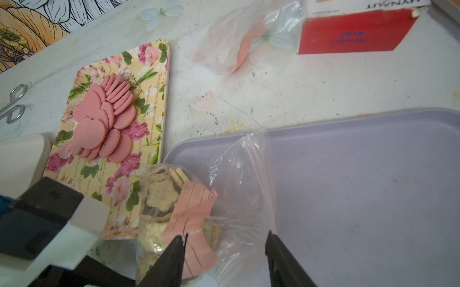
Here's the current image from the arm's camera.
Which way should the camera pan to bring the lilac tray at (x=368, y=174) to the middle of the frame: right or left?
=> Right
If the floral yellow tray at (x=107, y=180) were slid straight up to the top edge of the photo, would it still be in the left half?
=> Yes
